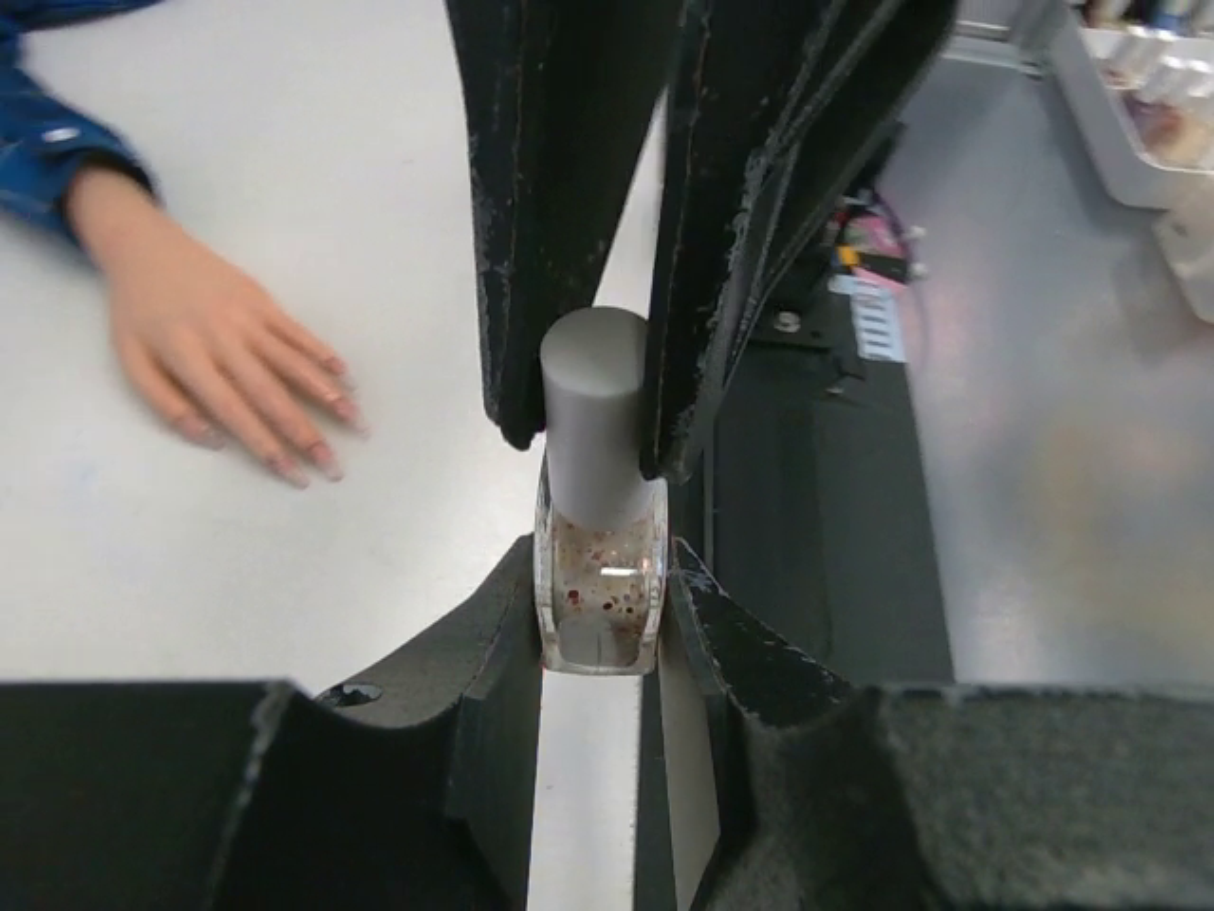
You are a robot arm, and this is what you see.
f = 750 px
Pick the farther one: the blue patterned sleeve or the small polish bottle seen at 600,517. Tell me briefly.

Looks like the blue patterned sleeve.

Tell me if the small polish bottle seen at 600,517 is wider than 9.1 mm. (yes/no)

Yes.

